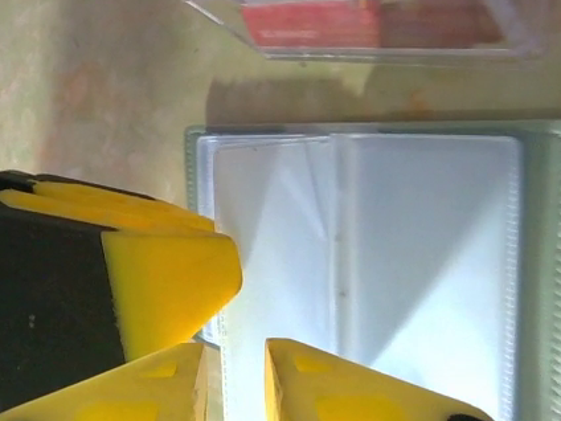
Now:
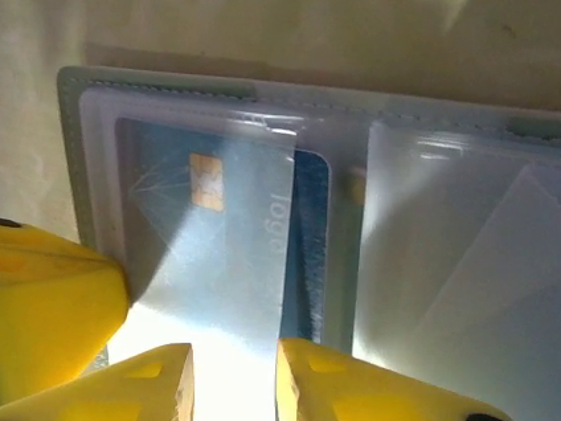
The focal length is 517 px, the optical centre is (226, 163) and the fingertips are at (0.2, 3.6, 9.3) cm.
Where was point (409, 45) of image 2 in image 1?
[347, 102]
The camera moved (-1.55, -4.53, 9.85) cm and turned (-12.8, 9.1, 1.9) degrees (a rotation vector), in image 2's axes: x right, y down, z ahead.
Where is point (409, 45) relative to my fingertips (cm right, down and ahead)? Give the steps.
In image 1: (347, 102)
Lens distortion: small
Without the rotation = (347, 102) rotated by (12.8, -9.1, -1.9) degrees = (263, -20)
Shift in x = 263 - 409 = -146 px
Pixels from centre = 263 - 226 = 37 px
Depth = (focal length · move right - pixels from centre · move ahead) / shift = (517 · (-1.55) - 37 · 9.85) / (-146) = (-801.35 - 364.45) / (-146) = -1165.8 / (-146) = 8.0 cm
Right of the camera = (x - centre x) · depth / focal length = (409 - 226) · 8.0 / 517 = 2.8 cm
Down from the camera = (y - centre y) · depth / focal length = (45 - 163) · 8.0 / 517 = -1.8 cm
Offset = (right, down, depth) - fingertips = (2.8, -1.8, 8.0) - (0.2, 3.6, 9.3) = (2.6, -5.4, -1.3) cm
Is that point where the fingertips would close? no
